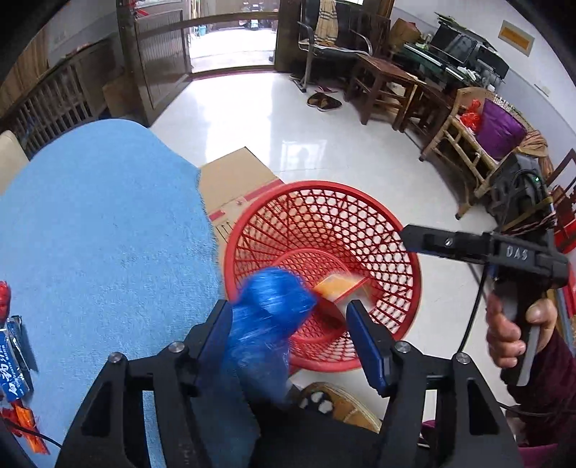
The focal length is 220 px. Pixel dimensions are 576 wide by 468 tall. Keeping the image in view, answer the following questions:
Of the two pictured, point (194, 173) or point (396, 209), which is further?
point (396, 209)

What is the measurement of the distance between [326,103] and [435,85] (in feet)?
3.273

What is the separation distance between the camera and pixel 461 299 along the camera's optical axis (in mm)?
786

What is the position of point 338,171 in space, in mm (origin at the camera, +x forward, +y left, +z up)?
(1098, -269, 399)

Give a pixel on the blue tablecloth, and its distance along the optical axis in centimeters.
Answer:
(100, 223), 17.6 centimeters

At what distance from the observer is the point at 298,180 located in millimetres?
1054

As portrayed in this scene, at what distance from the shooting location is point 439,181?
118.0cm

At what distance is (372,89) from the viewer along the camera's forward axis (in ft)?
3.699

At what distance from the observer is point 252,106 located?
54.38 inches

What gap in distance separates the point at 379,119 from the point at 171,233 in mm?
1833

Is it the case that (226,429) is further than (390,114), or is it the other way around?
(390,114)

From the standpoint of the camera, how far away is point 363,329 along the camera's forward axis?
0.299 ft

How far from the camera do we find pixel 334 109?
1444 millimetres

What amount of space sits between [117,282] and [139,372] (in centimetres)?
13.3

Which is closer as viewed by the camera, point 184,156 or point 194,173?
point 194,173

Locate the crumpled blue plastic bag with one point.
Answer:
(266, 323)

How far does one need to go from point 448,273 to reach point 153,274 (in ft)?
3.672

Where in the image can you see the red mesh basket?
(378, 230)

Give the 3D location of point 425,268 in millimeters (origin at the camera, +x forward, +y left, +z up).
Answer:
(845, -615, -93)

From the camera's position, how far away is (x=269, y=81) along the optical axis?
1.656 m

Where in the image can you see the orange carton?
(338, 287)

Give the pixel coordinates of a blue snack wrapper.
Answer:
(10, 359)
